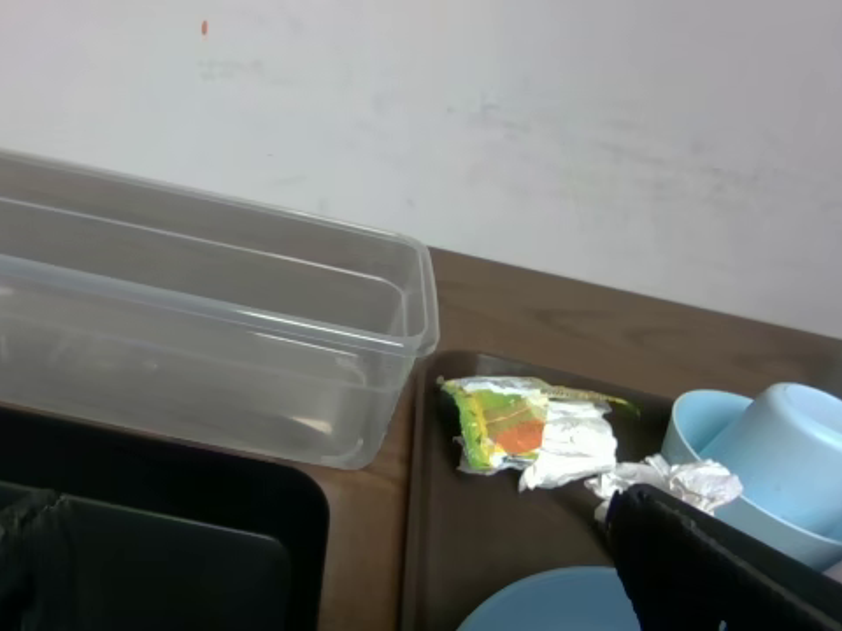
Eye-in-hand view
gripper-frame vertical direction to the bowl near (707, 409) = Down.
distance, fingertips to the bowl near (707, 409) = 36.4 centimeters.
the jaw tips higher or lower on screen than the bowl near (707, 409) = Lower.
